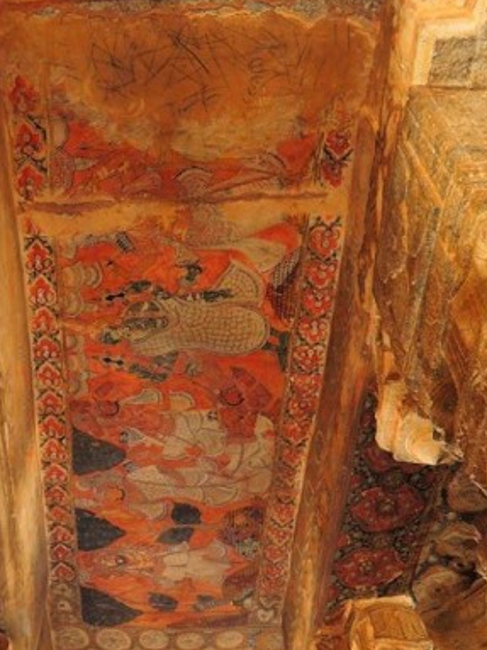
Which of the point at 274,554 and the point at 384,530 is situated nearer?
the point at 384,530

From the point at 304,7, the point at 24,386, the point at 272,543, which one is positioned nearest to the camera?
the point at 304,7

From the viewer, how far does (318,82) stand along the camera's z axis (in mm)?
4016

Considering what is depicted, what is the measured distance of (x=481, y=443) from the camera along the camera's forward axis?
237cm

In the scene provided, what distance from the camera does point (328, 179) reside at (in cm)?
428

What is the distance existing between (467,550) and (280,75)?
286cm

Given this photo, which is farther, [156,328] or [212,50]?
[156,328]

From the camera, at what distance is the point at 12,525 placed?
4.58 m

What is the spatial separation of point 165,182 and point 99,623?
3.42m

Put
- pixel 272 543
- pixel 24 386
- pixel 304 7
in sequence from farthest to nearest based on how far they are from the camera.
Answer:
1. pixel 272 543
2. pixel 24 386
3. pixel 304 7

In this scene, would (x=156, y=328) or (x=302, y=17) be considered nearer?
(x=302, y=17)

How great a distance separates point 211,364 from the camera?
4845 mm

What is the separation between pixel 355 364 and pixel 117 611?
2.89 metres

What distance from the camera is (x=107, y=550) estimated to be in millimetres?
5649

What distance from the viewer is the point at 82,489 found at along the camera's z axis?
531 cm

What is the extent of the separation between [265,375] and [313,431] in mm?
474

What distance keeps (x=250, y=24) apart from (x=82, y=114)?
2.73 feet

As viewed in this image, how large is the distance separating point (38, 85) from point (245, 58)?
911 mm

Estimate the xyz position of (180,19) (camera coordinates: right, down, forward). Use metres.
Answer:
(-0.26, -1.25, 3.78)

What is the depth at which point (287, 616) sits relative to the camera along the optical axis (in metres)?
6.06

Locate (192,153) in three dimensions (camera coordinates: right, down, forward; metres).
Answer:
(-0.24, -0.79, 4.19)

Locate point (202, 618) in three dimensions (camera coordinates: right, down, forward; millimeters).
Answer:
(-288, 2107, 6235)

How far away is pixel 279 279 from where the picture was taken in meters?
4.58
